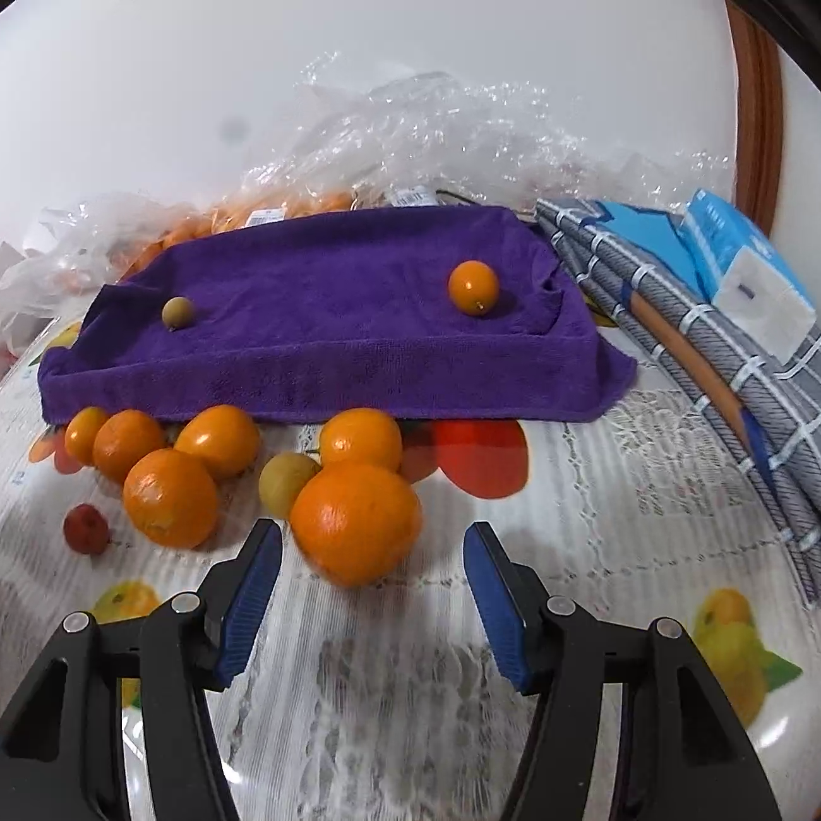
1. If you stood in front of the camera facing into its lens, which hand would be on the side of the yellow-green fruit located at [285, 474]: left or right?
right
2. If only the right half of the picture were kept, would the yellow-green fruit located at [285, 474] be cropped out?
yes
